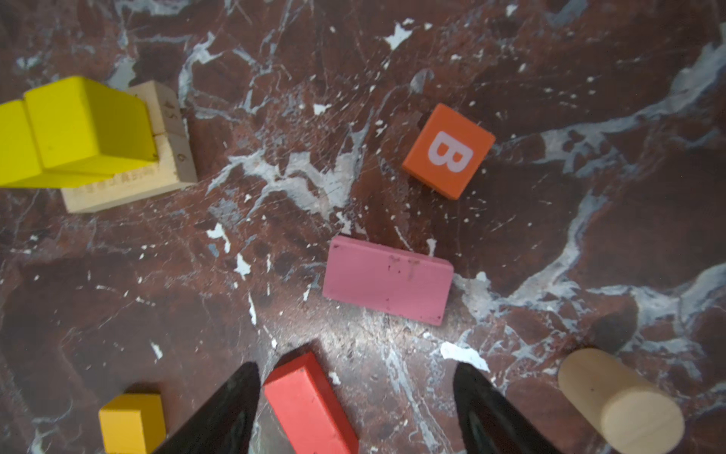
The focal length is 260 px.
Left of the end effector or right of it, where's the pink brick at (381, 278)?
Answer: right
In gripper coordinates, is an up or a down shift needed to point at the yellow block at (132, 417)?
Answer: down
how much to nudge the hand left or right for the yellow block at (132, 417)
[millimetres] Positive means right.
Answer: -136
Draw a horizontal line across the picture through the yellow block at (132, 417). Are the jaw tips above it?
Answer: yes
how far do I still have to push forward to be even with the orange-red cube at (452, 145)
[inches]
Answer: 2.2
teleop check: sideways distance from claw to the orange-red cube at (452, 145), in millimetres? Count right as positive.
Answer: 46
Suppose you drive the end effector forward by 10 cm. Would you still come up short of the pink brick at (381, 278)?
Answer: no
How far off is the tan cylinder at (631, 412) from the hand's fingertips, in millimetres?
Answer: 117
